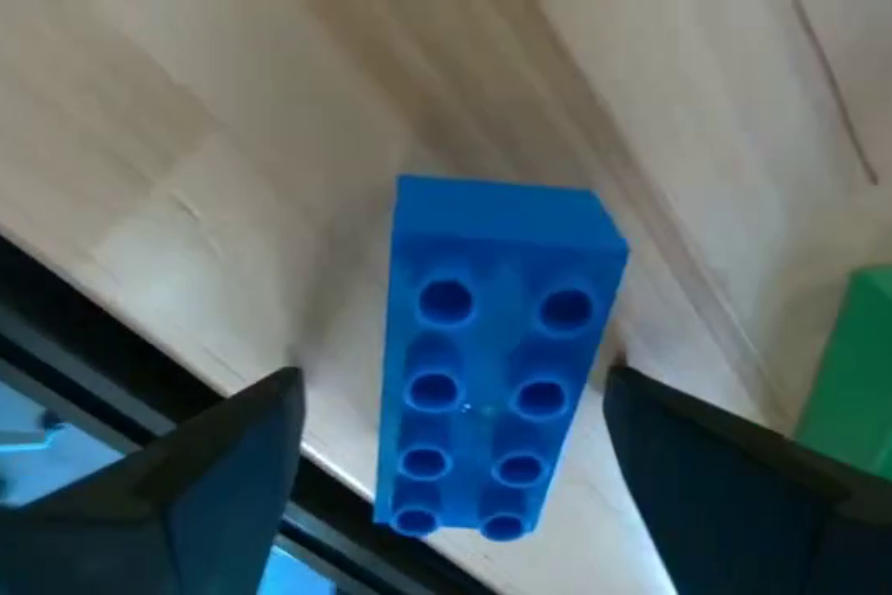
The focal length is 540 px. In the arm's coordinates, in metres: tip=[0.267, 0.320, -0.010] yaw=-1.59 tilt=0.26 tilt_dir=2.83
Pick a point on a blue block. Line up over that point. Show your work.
Blue block: pixel (498, 405)
Spot straight below the gripper: (464, 383)
Offset right in the image ≈ 0.005 m
Offset up in the image ≈ 0.012 m (as if seen from straight overhead; perspective puts the point's pixel below the landing spot)
Image right, in the arm's axes = (cos(yaw), sin(yaw)) = (cos(-1.59), sin(-1.59)) = (-0.019, -1.000)
Image up, in the arm's axes = (-sin(yaw), cos(yaw)) = (1.000, -0.019)
Move = offset right * image right + offset up * image up = 0.005 * (-0.019, -1.000) + 0.012 * (1.000, -0.019) = (0.012, -0.005) m
New position = tip + move = (0.267, 0.320) + (0.012, -0.005) = (0.279, 0.315) m
Distance to move = sqrt(0.012^2 + (-0.005)^2) = 0.013 m
Lined up to begin with (within 0.02 m)? 0.013 < 0.02, so yes
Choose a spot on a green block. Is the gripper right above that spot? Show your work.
Green block: pixel (877, 380)
Spot straight below the gripper: (464, 383)
Offset right in the image ≈ 0.072 m
Offset up in the image ≈ 0.011 m
Image right, in the arm's axes = (cos(yaw), sin(yaw)) = (cos(-1.59), sin(-1.59)) = (-0.019, -1.000)
Image up, in the arm's axes = (-sin(yaw), cos(yaw)) = (1.000, -0.019)
Move = offset right * image right + offset up * image up = 0.072 * (-0.019, -1.000) + 0.011 * (1.000, -0.019) = (0.010, -0.072) m
New position = tip + move = (0.267, 0.320) + (0.010, -0.072) = (0.277, 0.248) m
Distance to move = sqrt(0.010^2 + (-0.072)^2) = 0.073 m
Lined up (within 0.02 m)? 0.073 >= 0.02, so no
